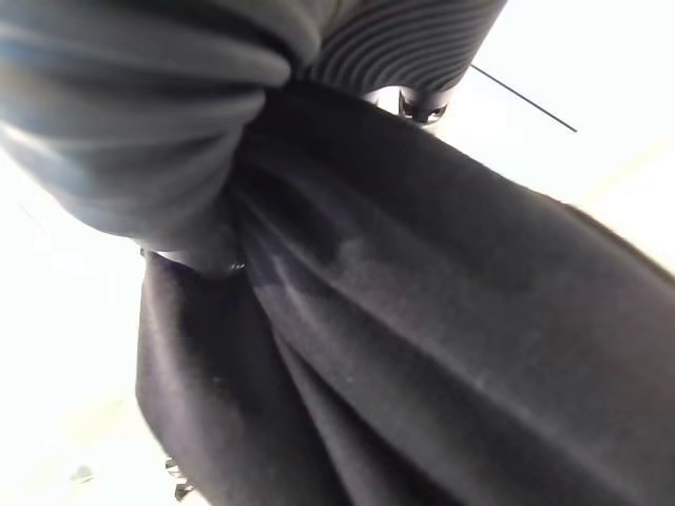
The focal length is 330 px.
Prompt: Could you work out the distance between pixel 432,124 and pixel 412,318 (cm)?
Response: 6.8

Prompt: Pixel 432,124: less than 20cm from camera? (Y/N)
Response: Y

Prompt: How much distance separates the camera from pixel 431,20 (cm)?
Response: 7.4

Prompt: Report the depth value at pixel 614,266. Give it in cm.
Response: 6.1

